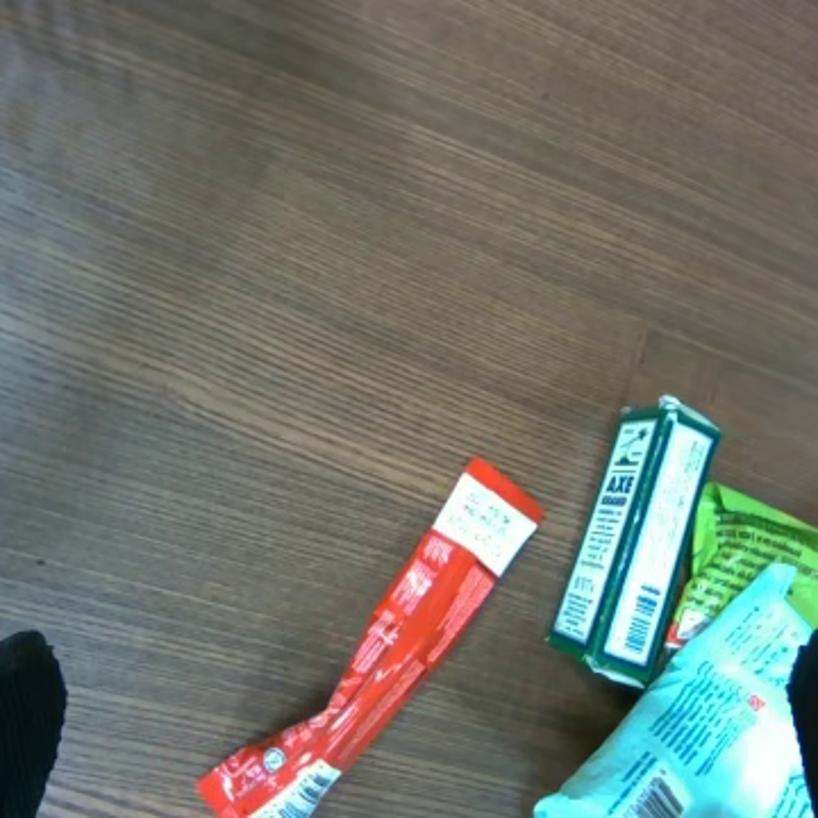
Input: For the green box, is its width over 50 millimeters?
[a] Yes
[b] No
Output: b
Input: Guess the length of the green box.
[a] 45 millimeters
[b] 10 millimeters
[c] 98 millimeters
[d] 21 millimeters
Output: c
